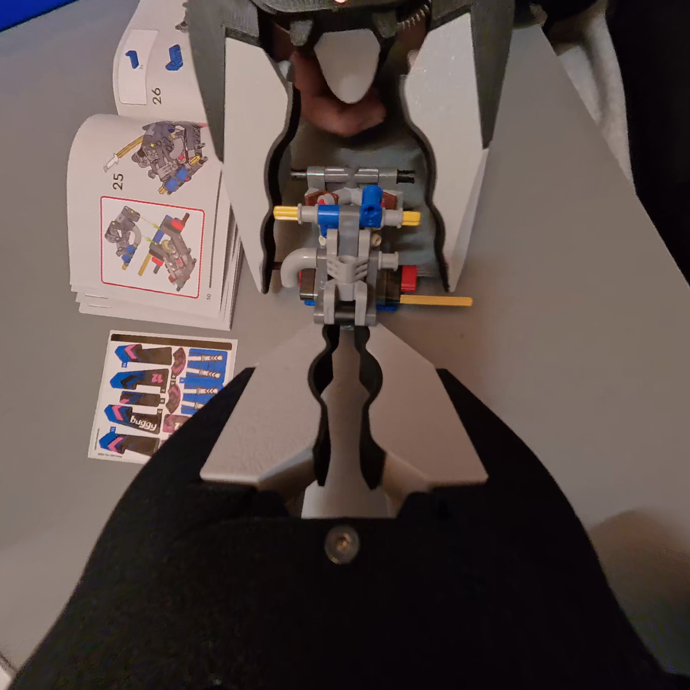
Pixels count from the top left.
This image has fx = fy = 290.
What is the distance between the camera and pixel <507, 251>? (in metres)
0.172
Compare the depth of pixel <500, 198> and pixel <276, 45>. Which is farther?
pixel <500, 198>
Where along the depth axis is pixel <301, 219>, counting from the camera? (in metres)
0.111
